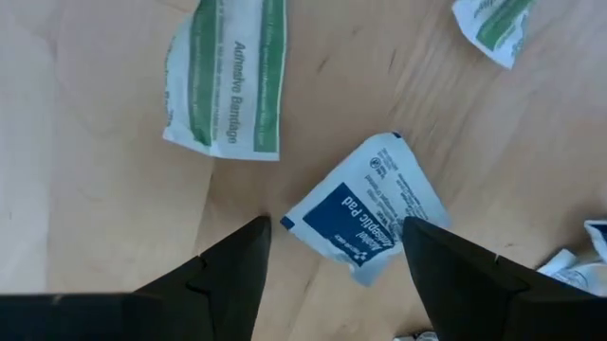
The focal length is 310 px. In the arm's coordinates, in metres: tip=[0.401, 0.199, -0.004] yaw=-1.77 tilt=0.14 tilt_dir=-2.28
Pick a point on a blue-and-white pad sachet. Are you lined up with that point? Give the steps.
Blue-and-white pad sachet: pixel (365, 208)
Going straight down, the gripper lands at: (334, 227)
Offset right in the image ≈ 0.007 m
Offset up in the image ≈ 0.013 m
Image right, in the arm's axes = (cos(yaw), sin(yaw)) = (cos(-1.77), sin(-1.77)) = (-0.198, -0.980)
Image up, in the arm's axes = (-sin(yaw), cos(yaw)) = (0.980, -0.198)
Move = offset right · image right + offset up · image up = 0.007 · (-0.198, -0.980) + 0.013 · (0.980, -0.198) = (0.011, -0.009) m
New position = tip + move = (0.401, 0.199) + (0.011, -0.009) = (0.412, 0.190) m
Distance to move = √(0.011² + (-0.009)²) = 0.014 m
Lined up (within 0.02 m)? 0.014 < 0.02, so yes
